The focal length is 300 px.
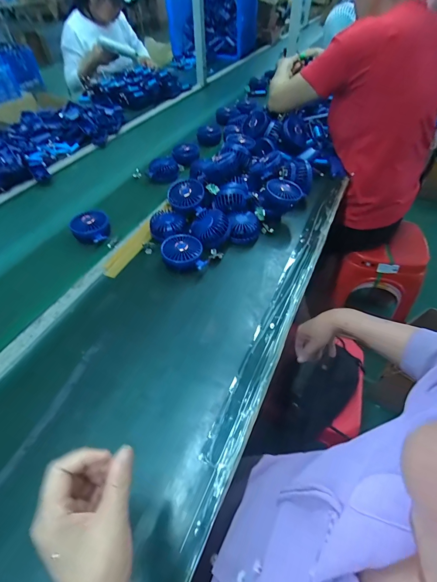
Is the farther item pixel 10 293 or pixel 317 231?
pixel 317 231

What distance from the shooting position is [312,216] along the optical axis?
780mm

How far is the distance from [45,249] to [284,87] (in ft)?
2.755

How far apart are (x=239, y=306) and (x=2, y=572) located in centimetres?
48.4

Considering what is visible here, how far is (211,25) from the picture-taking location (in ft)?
4.941

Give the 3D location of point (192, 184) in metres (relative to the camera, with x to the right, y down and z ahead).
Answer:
(-0.063, -0.252, 0.723)

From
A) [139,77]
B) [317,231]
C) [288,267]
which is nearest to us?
[288,267]

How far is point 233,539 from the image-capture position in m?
0.400

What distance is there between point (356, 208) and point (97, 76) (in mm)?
1271

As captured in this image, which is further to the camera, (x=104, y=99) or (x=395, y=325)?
(x=104, y=99)

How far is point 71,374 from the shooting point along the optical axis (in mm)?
508

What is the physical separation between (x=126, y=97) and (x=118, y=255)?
2.802 ft

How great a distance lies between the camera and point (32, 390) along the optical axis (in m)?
0.478

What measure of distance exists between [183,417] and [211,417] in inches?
1.69

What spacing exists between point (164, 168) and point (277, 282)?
18.88 inches

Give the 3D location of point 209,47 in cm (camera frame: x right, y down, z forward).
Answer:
(-4.6, -126.8, 158.3)

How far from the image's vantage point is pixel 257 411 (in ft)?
1.534

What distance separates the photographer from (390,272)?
1.030 m

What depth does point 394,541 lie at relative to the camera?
0.171 metres

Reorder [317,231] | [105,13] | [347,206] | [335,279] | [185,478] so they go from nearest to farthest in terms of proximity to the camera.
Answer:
[185,478] → [317,231] → [347,206] → [335,279] → [105,13]

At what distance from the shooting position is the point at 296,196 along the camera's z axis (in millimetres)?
693

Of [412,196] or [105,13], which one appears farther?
[105,13]

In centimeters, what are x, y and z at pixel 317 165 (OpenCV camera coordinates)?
(28.6, -36.3, 87.9)
